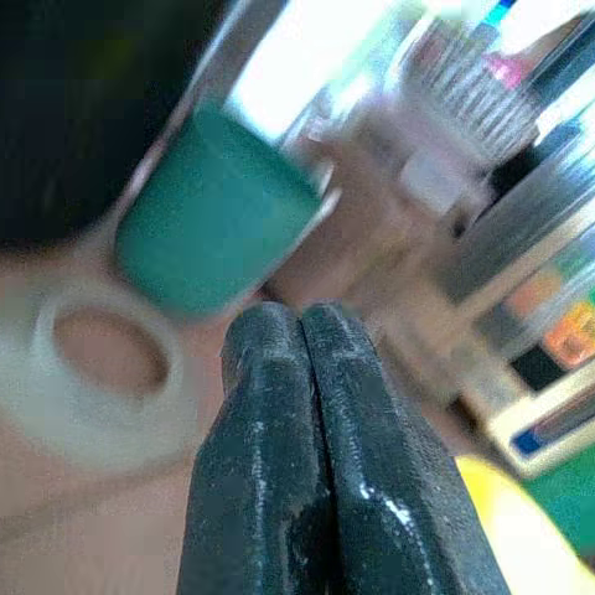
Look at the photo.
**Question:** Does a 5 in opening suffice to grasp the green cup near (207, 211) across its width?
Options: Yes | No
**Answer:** Yes

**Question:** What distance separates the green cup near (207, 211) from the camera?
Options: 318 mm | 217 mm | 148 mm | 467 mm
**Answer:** 217 mm

